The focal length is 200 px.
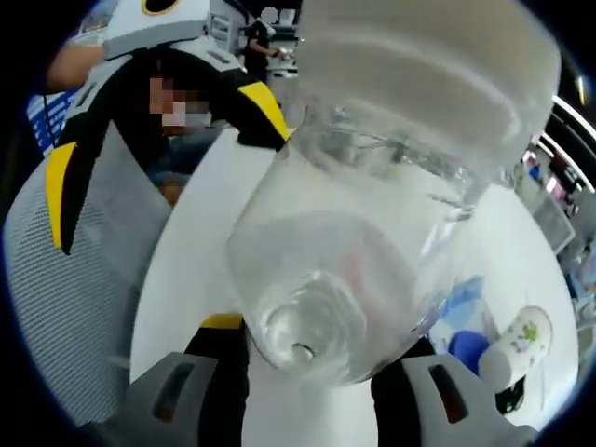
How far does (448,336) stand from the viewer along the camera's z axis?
0.450 feet

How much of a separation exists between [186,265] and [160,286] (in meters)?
0.035

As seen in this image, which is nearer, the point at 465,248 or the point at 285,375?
the point at 285,375

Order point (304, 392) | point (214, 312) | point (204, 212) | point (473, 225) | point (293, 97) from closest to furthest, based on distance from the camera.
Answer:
1. point (304, 392)
2. point (214, 312)
3. point (204, 212)
4. point (473, 225)
5. point (293, 97)

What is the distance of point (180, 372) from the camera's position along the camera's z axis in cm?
4.4

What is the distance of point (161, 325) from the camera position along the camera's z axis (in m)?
0.120

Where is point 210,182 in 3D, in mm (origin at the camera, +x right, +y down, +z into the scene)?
(-135, -63, 249)

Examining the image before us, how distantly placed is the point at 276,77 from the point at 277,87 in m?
0.089

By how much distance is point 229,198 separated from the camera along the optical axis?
0.232 meters

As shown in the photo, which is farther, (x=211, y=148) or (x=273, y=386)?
(x=211, y=148)

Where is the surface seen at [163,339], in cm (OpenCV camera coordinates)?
(-12.0, 9.3, 11.2)

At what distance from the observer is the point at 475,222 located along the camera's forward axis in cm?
28.5

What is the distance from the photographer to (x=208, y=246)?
0.597 ft

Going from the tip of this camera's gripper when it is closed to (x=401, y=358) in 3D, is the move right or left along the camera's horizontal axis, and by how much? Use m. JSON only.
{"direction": "right", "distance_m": 0.026}

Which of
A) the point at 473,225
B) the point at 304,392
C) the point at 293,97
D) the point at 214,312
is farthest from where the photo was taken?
the point at 293,97

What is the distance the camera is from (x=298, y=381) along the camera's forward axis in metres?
0.114

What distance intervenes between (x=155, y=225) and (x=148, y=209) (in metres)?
0.020

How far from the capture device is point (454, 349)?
12.3cm

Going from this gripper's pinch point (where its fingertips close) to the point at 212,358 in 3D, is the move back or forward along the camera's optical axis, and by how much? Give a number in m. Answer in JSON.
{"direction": "back", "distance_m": 0.073}

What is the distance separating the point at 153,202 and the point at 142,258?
0.068m

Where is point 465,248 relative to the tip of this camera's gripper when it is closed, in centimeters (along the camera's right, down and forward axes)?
(23.1, -2.4, 10.3)

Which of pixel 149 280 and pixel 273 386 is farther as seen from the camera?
pixel 149 280

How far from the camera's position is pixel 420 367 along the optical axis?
49 mm

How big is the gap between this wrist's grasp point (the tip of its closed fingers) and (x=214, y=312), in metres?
0.090

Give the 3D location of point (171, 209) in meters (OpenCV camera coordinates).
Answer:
(-0.174, -0.023, 0.211)

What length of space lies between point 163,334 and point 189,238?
0.343 feet

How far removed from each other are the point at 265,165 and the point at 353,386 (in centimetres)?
30.1
